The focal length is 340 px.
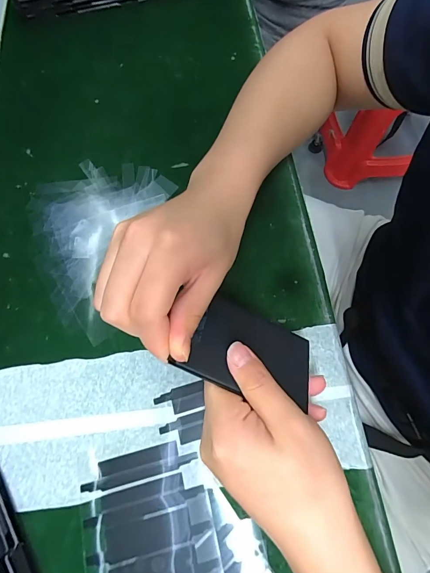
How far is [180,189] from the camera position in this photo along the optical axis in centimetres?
29.7

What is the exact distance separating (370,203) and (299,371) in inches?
40.15

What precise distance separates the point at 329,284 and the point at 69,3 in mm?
490

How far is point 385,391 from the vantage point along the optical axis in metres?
0.410

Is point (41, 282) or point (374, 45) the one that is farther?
point (41, 282)

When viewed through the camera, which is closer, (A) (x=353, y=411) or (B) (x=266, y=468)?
(B) (x=266, y=468)

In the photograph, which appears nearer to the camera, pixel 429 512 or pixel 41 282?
pixel 41 282

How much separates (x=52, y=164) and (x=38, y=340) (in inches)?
6.39

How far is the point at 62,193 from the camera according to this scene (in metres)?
0.298

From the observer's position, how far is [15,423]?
0.845ft

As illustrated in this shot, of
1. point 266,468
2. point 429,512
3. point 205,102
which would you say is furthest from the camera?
point 429,512

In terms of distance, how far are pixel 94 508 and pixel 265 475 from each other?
0.132 meters

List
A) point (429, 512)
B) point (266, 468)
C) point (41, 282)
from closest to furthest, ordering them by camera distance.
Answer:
point (266, 468) → point (41, 282) → point (429, 512)

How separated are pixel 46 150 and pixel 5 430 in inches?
9.43

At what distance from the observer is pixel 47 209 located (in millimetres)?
296

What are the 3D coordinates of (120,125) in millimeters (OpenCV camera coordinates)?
(-96, -163, 316)

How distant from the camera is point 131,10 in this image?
357 mm

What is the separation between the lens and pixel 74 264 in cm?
28.2

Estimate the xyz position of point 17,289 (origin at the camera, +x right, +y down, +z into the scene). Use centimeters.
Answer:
(-16.3, -0.1, 28.0)

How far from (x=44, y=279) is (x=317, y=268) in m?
0.227

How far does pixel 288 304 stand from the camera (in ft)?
0.888

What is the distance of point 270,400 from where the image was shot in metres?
0.191

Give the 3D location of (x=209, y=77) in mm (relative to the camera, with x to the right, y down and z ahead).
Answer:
(-7, -227, 331)
